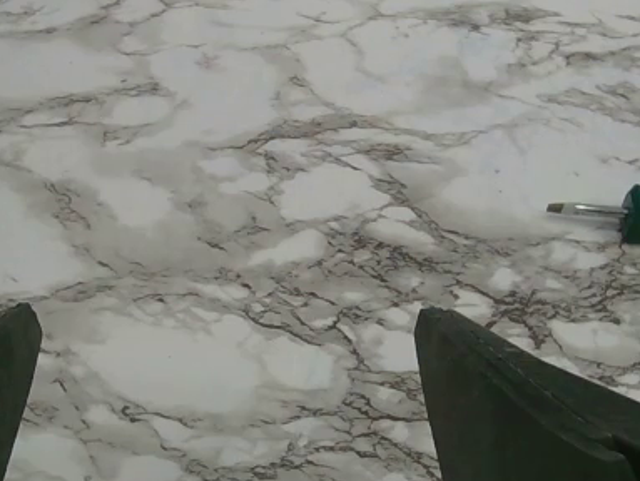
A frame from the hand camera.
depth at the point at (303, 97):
40 cm.
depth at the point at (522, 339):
30 cm.
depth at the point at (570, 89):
42 cm.
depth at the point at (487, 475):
11 cm.
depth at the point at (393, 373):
29 cm.
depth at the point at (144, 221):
33 cm.
